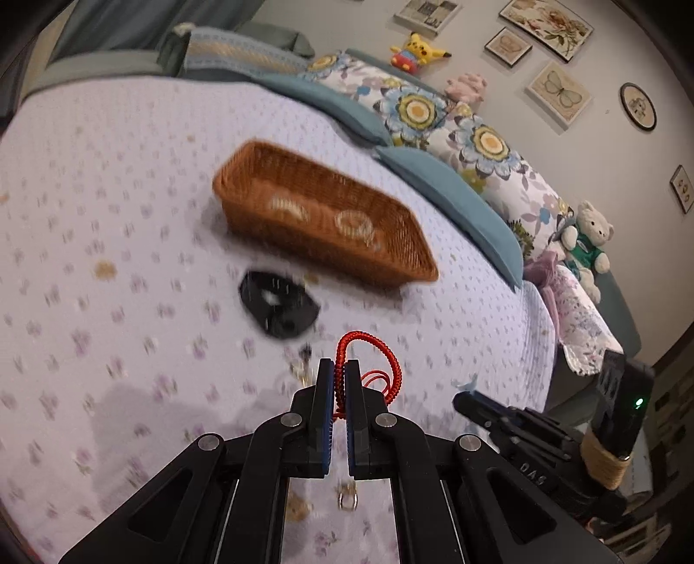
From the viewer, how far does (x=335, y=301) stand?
0.964 feet

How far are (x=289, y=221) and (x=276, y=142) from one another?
15.82 inches

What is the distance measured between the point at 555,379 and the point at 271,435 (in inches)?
27.79

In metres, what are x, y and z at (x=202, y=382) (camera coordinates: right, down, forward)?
(-0.095, 0.057, 0.158)

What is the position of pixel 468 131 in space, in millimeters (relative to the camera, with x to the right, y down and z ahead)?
(500, -653, 821)

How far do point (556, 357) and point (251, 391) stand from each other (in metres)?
0.68

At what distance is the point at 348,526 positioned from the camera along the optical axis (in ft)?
0.44

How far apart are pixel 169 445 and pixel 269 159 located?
372 millimetres

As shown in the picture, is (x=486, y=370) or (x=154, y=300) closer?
(x=154, y=300)

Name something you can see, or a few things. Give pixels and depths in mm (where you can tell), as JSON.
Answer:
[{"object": "black watch", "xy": [279, 309], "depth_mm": 201}, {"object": "teddy bear", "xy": [585, 247]}, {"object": "red cord bracelet", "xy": [375, 349]}, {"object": "wicker basket", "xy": [303, 245], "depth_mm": 287}, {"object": "small gold clasp", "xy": [347, 499], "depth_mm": 150}]

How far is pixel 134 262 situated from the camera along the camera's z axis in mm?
176

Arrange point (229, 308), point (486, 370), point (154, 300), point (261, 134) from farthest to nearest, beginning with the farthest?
point (261, 134), point (486, 370), point (229, 308), point (154, 300)

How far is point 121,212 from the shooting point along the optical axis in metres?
0.19

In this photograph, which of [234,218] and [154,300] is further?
[234,218]

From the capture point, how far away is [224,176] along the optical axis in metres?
0.23

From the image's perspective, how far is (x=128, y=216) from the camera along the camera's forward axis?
0.647 feet

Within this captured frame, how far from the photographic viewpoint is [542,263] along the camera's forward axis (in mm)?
771

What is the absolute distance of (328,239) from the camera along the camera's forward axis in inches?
10.15
